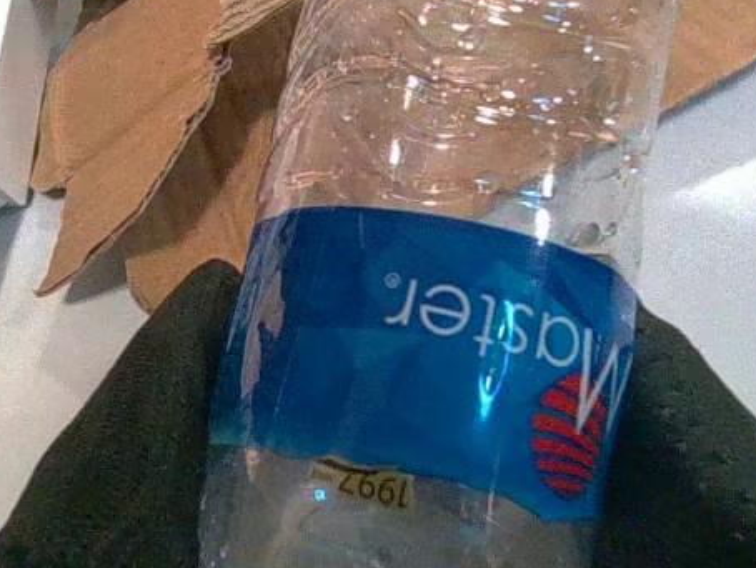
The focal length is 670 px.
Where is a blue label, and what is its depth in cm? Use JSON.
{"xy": [405, 340], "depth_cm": 6.6}
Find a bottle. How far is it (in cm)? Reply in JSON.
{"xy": [420, 397], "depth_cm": 6.5}
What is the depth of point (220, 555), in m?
0.072
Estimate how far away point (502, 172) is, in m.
0.076
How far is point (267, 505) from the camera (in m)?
0.069
